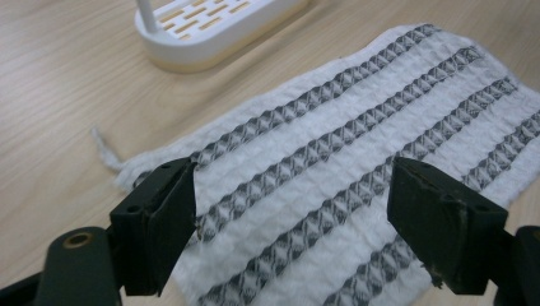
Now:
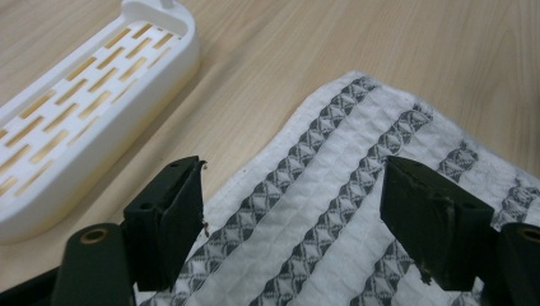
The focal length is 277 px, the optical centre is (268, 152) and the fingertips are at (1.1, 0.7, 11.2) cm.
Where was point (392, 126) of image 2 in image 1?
[451, 57]
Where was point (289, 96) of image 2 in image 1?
[372, 32]
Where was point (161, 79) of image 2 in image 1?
out of view
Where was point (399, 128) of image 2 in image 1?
[456, 59]
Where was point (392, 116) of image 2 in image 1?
[452, 50]
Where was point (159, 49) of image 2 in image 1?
out of view
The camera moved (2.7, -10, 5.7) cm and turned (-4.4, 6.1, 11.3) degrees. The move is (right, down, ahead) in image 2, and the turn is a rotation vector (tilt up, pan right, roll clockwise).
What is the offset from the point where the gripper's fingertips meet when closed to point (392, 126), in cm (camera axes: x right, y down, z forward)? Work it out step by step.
Match in image 1: (451, 57)
Lens distortion: small
With the camera's turn undone = (451, 57) rotated by (4.4, -6.1, -11.3) degrees = (394, 8)
Shift in y = 8 − 126 = -118 px
Pixels from centre = 8 − 152 = -144 px
Depth = (focal length × move down − pixels from centre × move ahead) / shift = (277 × (-10) − (-144) × 5.7) / (-118) = (-2770 − (-820.8)) / (-118) = -1949.2 / (-118) = 16.5 cm
Right of the camera = (x − centre x) × depth / focal length = (392 − 268) × 16.5 / 277 = 7.4 cm
Down from the camera = (y − centre y) × depth / focal length = (126 − 152) × 16.5 / 277 = -1.5 cm
Offset = (right, down, depth) − fingertips = (7.4, -1.5, 16.5) − (1.1, 0.7, 11.2) = (6.3, -2.2, 5.3) cm
Between the fingers? no
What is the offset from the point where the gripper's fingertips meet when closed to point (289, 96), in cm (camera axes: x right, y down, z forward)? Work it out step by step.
Match in image 1: (372, 32)
Lens distortion: small
With the camera's turn undone = (372, 32) rotated by (4.4, -6.1, -11.3) degrees = (316, -6)
Shift in y = -6 − 96 = -102 px
Pixels from centre = -6 − 152 = -158 px
Depth = (focal length × move down − pixels from centre × move ahead) / shift = (277 × (-10) − (-158) × 5.7) / (-102) = (-2770 − (-900.6)) / (-102) = -1869.4 / (-102) = 18.3 cm
Right of the camera = (x − centre x) × depth / focal length = (289 − 268) × 18.3 / 277 = 1.4 cm
Down from the camera = (y − centre y) × depth / focal length = (96 − 152) × 18.3 / 277 = -3.7 cm
Offset = (right, down, depth) − fingertips = (1.4, -3.7, 18.3) − (1.1, 0.7, 11.2) = (0.3, -4.4, 7.1) cm
Between the fingers? no
